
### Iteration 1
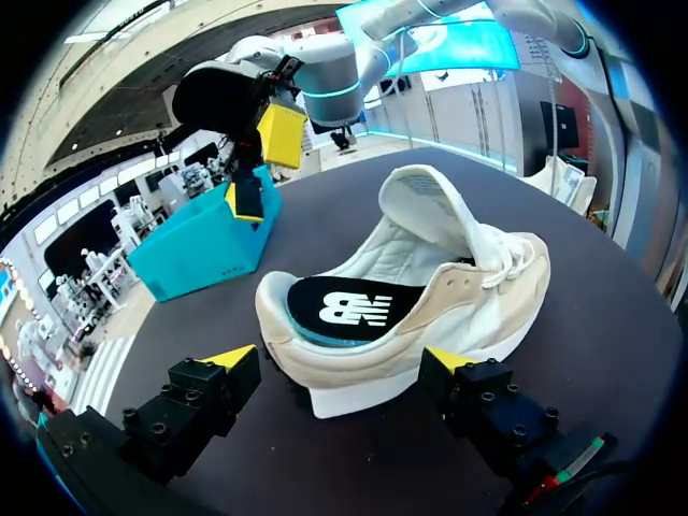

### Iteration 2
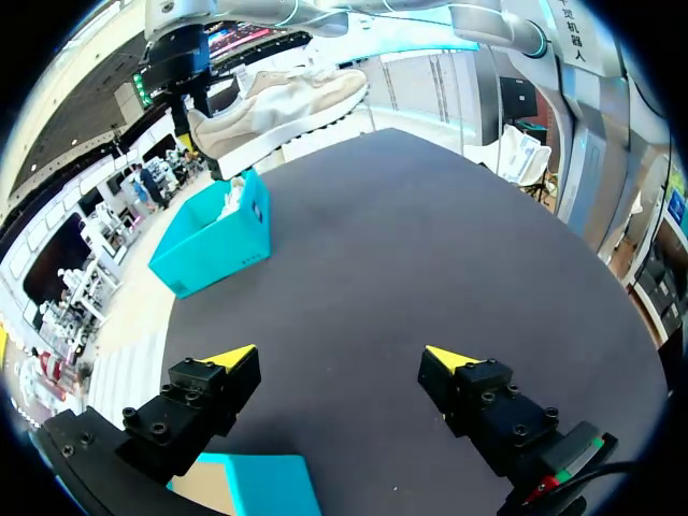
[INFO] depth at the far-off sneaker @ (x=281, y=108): 9.3 in
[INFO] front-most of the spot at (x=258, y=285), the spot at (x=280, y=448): the spot at (x=280, y=448)
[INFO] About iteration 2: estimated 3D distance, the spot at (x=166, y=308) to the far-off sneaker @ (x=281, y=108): 104.4 in
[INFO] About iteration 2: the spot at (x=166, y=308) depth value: 77.1 in
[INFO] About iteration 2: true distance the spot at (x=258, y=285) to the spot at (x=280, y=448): 12.7 in
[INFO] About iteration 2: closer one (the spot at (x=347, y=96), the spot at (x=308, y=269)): the spot at (x=347, y=96)
